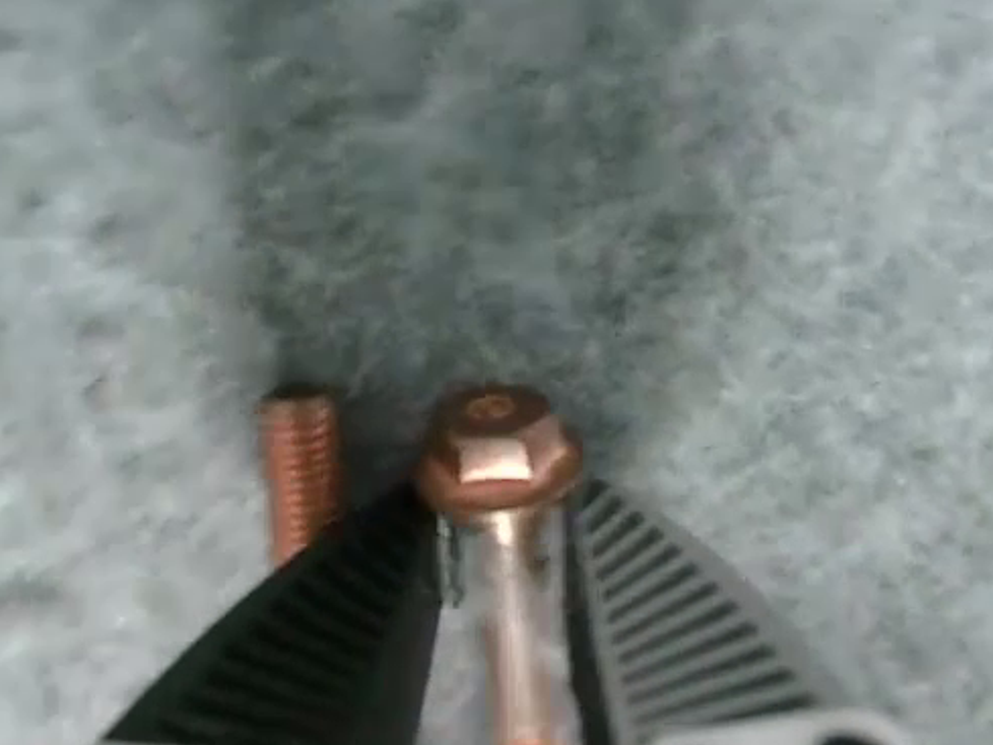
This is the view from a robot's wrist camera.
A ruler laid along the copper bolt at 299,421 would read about 1.7 centimetres.
